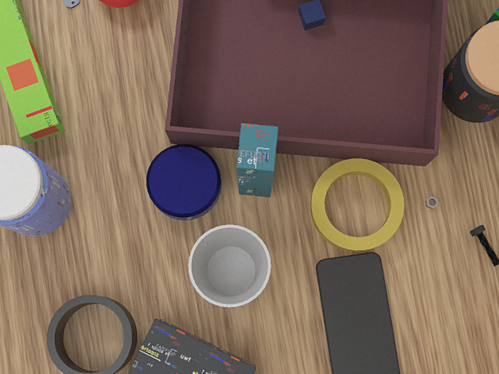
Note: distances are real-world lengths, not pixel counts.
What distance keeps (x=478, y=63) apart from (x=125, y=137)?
0.41 metres

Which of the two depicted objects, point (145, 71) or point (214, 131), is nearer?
point (214, 131)

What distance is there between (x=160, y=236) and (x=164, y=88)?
17.7 cm

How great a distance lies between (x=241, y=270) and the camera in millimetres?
1034

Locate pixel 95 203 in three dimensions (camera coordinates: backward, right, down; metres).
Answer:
(-1.050, -0.179, 0.020)

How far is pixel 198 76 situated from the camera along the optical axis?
42.15 inches

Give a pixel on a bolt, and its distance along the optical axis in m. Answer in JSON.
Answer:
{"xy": [485, 244], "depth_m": 1.031}

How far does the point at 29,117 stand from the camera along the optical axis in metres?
1.03

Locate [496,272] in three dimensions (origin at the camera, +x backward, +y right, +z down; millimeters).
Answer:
(-1038, 284, 98)

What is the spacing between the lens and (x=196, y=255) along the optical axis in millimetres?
973

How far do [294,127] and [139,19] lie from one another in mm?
228

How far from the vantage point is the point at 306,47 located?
1.08m

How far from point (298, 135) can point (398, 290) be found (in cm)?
21.4

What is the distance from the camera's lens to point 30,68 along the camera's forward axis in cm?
103.5

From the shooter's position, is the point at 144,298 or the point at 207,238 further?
the point at 144,298

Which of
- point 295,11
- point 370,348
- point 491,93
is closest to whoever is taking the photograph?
point 491,93

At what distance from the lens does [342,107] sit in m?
1.06

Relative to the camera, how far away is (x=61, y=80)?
1.07 m
